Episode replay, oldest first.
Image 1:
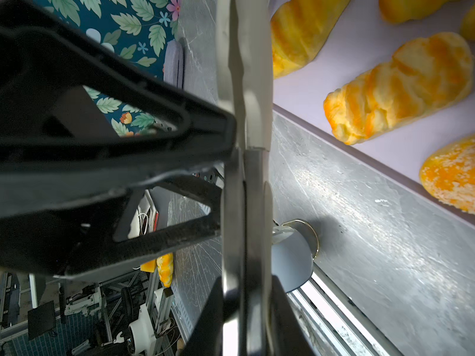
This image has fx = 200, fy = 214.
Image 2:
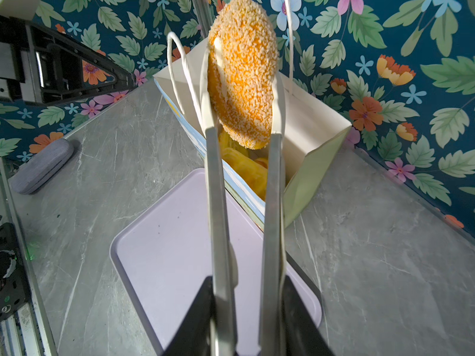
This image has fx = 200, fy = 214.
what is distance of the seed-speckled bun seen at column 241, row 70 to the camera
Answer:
0.132m.
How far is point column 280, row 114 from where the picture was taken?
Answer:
0.133m.
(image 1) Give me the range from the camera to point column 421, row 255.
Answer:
0.196m.
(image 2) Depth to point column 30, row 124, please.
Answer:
0.599m.
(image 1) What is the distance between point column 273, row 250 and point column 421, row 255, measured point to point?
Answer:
0.149m.
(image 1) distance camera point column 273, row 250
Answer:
0.234m.
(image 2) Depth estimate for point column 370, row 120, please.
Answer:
0.410m.
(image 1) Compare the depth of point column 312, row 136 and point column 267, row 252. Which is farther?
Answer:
Point column 312, row 136.
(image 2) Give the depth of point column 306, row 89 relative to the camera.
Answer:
0.504m.
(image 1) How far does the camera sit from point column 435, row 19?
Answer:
0.169m.
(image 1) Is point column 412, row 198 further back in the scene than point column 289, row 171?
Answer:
No.
